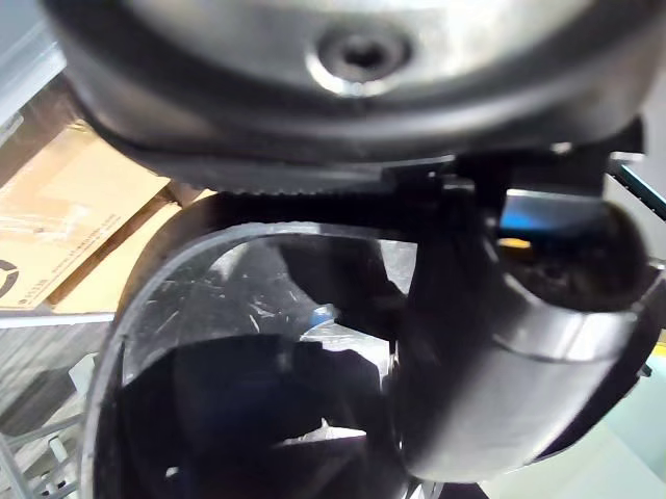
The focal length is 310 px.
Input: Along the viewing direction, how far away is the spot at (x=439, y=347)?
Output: About 68 mm.
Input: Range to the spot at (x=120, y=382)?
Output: About 114 mm.
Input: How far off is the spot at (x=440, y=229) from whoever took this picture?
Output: About 64 mm.
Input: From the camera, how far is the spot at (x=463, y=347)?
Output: About 61 mm.
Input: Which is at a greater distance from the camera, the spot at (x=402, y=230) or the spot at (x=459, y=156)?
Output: The spot at (x=402, y=230).
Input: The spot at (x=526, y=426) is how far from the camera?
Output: About 67 mm.
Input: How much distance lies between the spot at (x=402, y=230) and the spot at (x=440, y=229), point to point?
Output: About 20 mm.
